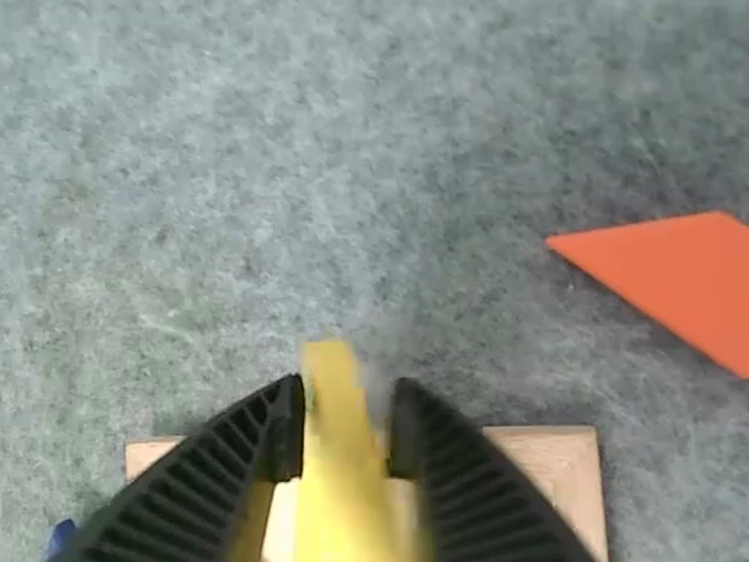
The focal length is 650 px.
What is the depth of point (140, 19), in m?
0.197
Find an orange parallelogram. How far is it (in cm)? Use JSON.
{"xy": [700, 289], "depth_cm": 13.6}
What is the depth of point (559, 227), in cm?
15.5
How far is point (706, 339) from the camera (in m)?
0.136
